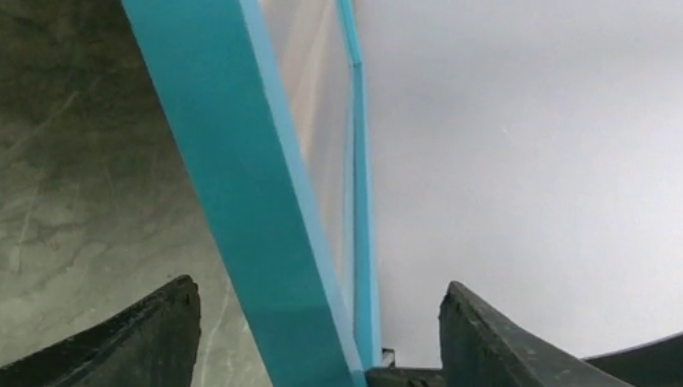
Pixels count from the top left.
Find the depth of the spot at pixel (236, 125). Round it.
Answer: about 12 cm
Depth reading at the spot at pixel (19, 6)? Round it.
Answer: about 26 cm
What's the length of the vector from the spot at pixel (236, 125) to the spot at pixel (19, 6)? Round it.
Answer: about 19 cm
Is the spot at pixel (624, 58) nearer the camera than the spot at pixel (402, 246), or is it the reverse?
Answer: the spot at pixel (624, 58)
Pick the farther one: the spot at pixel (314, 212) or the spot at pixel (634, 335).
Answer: the spot at pixel (634, 335)
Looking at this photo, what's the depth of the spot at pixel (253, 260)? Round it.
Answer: about 13 cm
